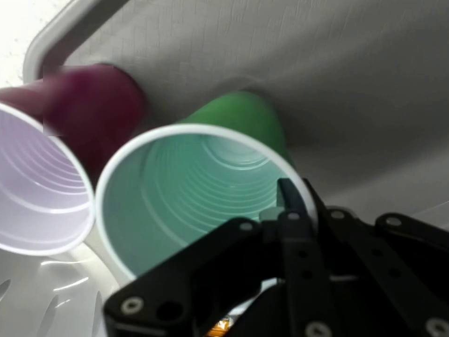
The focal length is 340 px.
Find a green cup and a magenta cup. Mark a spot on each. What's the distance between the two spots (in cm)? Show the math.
Green cup: at (191, 176), depth ≈ 22.5 cm
Magenta cup: at (27, 139), depth ≈ 21.3 cm
Offset in the image plane ≈ 10.4 cm
Depth offset = 22.5 - 21.3 = 1.2 cm
Straight-line distance = √(offset in the image plane² + depth offset²) = √(10.4² + 1.2²) = 10.5 cm
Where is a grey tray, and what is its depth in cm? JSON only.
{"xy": [391, 76], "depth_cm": 23.5}
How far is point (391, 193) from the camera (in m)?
0.285
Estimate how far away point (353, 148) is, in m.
0.266
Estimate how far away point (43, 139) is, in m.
0.219
